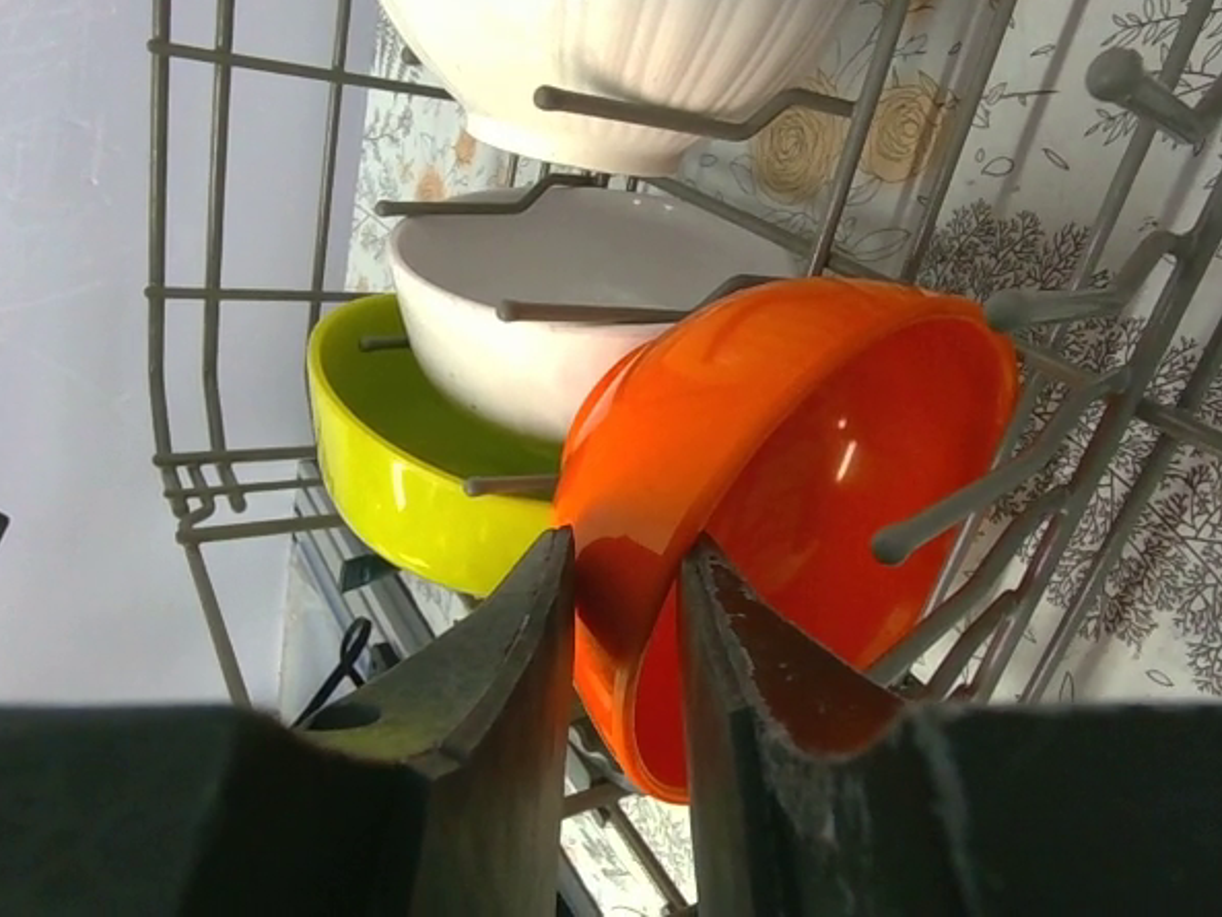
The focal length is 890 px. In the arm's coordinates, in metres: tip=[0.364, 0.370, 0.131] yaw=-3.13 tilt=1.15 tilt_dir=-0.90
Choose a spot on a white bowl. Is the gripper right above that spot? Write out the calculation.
White bowl: pixel (681, 19)
Where the gripper would land: (940, 496)
Offset right in the image ~ -0.007 m
Offset up in the image ~ 0.091 m
Image right, in the arm's axes = (cos(yaw), sin(yaw)) = (cos(-3.13), sin(-3.13)) = (-1.000, -0.012)
Image up, in the arm's axes = (-sin(yaw), cos(yaw)) = (0.012, -1.000)
Move = offset right * image right + offset up * image up = -0.007 * (-1.000, -0.012) + 0.091 * (0.012, -1.000) = (0.008, -0.091) m
Target = tip + move = (0.364, 0.370) + (0.008, -0.091) = (0.372, 0.279) m
Length of the move = sqrt(0.008**2 + (-0.091)**2) = 0.091 m
Lined up (within 0.02 m)? 0.091 >= 0.02, so no
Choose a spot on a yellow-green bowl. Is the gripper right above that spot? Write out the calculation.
Yellow-green bowl: pixel (402, 444)
Where the gripper would land: (940, 496)
Offset right in the image ~ -0.077 m
Offset up in the image ~ 0.012 m
Image right, in the arm's axes = (cos(yaw), sin(yaw)) = (cos(-3.13), sin(-3.13)) = (-1.000, -0.012)
Image up, in the arm's axes = (-sin(yaw), cos(yaw)) = (0.012, -1.000)
Move = offset right * image right + offset up * image up = -0.077 * (-1.000, -0.012) + 0.012 * (0.012, -1.000) = (0.077, -0.011) m
Target = tip + move = (0.364, 0.370) + (0.077, -0.011) = (0.441, 0.359) m
Length of the move = sqrt(0.077**2 + (-0.011)**2) = 0.078 m
Lined up (within 0.02 m)? 0.078 >= 0.02, so no
